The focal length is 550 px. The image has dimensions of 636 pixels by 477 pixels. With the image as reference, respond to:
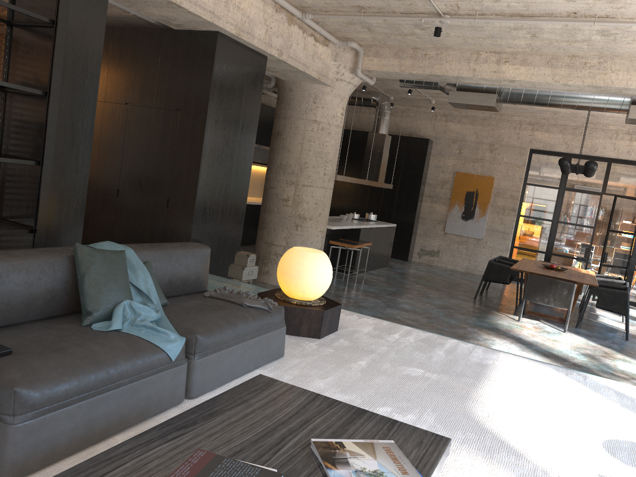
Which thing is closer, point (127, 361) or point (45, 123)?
point (127, 361)

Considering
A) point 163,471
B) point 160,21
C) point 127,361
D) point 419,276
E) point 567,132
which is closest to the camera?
point 163,471

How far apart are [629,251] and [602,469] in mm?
10735

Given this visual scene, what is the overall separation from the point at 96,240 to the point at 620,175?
431 inches

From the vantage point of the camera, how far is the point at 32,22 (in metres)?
4.16

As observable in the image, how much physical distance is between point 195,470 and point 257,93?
5.58 meters

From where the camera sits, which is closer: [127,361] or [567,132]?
[127,361]

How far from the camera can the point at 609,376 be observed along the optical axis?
6.30 meters

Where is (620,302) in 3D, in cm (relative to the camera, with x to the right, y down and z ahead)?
(462, 98, 845)

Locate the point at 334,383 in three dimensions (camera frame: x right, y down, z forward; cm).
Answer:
(11, 90, 347)

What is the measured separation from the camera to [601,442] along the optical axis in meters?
3.20

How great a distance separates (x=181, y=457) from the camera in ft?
5.76

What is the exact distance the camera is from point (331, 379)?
3526 millimetres

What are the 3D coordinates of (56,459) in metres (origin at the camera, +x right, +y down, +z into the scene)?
(-1.01, 0.86, 2.14)

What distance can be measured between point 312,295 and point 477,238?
963 cm

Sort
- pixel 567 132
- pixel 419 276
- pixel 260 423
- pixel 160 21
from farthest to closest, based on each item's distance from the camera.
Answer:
pixel 567 132 > pixel 419 276 > pixel 160 21 > pixel 260 423

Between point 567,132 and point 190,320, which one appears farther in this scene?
point 567,132

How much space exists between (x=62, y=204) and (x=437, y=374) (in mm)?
3120

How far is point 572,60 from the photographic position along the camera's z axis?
6.79 meters

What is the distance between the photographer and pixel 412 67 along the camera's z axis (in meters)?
7.63

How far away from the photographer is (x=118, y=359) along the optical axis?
7.91 feet

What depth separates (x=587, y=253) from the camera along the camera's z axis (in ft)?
40.9

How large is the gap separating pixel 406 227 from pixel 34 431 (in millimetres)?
12044
